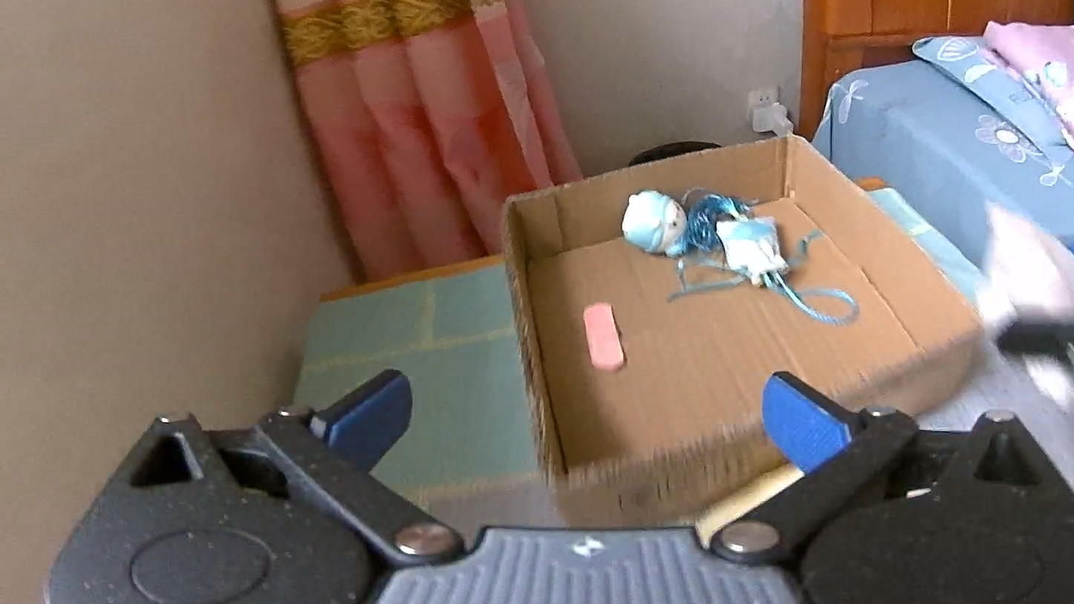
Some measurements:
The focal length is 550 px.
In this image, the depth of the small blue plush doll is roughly 405 millimetres.
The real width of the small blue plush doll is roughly 47 millimetres.
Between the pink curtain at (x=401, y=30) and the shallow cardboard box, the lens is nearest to the shallow cardboard box.
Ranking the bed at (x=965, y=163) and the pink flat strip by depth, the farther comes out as the bed.
